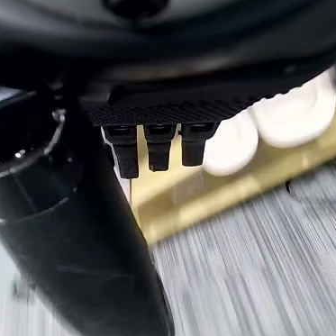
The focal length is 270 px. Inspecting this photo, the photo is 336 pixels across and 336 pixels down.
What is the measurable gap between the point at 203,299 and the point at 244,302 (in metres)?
0.11

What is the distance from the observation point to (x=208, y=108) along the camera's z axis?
0.07 metres

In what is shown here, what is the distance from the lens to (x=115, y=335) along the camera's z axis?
0.08m

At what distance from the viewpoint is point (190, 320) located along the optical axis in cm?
75.4

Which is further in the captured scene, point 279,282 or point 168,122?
point 279,282

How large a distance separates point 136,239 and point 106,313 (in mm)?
23

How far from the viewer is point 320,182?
71.2 cm

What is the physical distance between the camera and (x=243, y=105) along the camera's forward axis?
0.224 ft

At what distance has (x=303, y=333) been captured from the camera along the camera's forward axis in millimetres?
615

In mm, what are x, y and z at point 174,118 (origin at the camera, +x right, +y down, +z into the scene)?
(1, -13, 75)

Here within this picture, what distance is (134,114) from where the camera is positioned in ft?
0.22

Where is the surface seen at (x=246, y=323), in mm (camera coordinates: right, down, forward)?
(193, 387, 681)

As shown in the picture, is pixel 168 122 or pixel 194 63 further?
pixel 168 122

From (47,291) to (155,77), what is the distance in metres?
0.06

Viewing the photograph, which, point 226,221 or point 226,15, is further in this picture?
point 226,221

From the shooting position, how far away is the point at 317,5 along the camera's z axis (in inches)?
1.85

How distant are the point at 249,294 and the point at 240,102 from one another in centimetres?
74.6

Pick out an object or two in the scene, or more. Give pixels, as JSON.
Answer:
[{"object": "bottom-shelf slippers", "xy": [281, 119]}]
